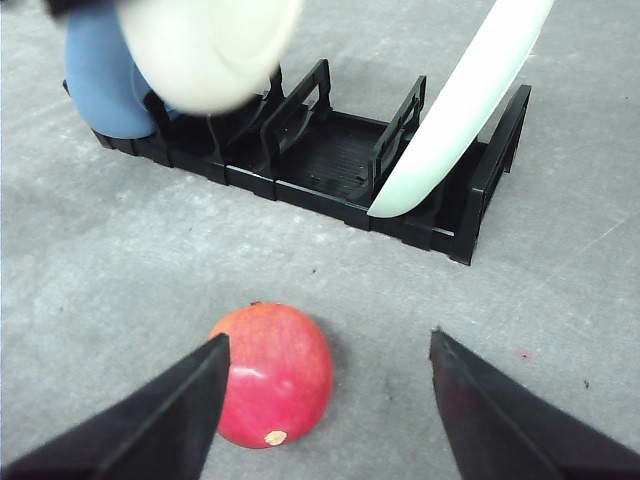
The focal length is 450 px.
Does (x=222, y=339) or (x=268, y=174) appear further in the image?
(x=268, y=174)

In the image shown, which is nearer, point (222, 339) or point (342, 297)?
point (222, 339)

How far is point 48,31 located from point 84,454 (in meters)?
0.805

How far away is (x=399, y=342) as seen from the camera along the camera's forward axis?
30.8 centimetres

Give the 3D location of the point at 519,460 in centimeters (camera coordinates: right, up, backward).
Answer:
(3.2, -3.8, -7.7)

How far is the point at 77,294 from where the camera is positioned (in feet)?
1.209

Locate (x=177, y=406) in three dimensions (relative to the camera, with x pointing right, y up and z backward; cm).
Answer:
(-3.0, -3.3, -8.9)

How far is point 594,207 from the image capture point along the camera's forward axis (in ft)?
1.169

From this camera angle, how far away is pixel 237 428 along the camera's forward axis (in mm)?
240

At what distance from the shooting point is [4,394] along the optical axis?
12.67 inches

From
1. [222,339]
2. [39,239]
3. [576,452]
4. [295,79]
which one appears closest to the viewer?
[576,452]

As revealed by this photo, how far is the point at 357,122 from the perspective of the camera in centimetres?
43.6

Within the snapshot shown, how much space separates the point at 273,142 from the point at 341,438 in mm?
225

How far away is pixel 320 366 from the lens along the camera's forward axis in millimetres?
251

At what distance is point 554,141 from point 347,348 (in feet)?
0.875

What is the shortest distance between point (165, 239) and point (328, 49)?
12.35 inches

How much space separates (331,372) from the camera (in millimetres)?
262

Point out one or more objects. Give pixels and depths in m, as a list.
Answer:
- pomegranate (281, 371): 0.239 m
- white plate (205, 45): 0.271 m
